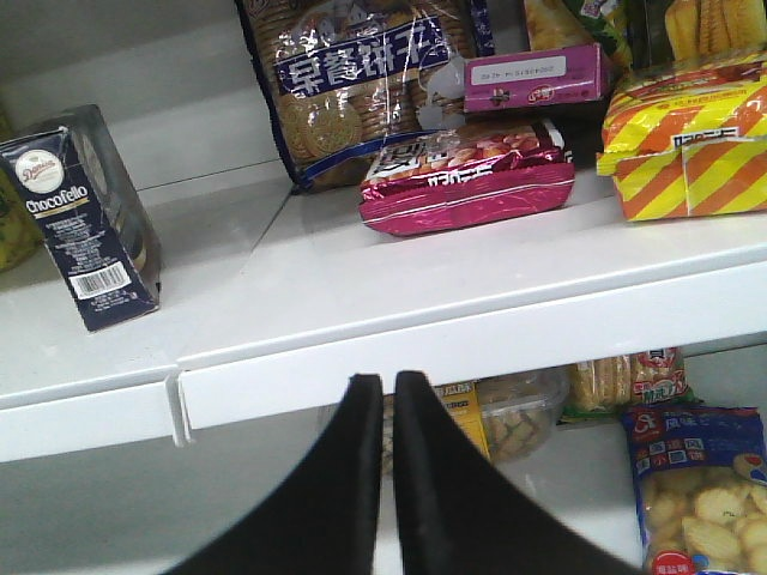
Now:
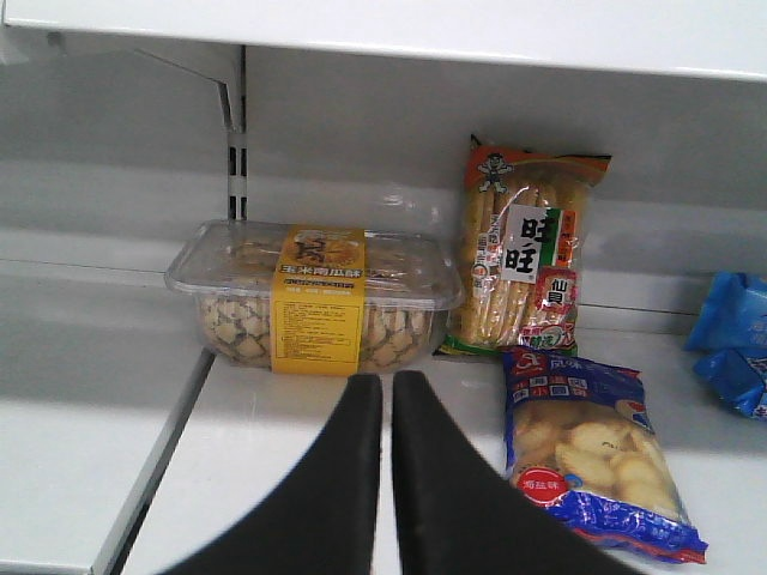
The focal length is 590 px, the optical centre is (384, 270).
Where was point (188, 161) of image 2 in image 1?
hidden
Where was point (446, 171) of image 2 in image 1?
hidden
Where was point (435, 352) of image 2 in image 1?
[558, 423]
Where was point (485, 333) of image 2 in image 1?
[600, 398]
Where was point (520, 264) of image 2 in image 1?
hidden
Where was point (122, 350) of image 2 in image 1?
hidden
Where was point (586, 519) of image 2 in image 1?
out of view
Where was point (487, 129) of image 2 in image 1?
hidden
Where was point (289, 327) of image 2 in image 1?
hidden
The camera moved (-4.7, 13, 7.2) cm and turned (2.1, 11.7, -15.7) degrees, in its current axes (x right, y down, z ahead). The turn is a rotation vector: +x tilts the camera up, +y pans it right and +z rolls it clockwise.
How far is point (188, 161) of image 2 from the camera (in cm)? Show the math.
In image 1: hidden, so can't triangulate
Estimated depth ≈ 57.8 cm
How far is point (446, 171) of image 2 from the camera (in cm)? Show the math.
In image 1: hidden, so can't triangulate
Estimated depth ≈ 57.8 cm
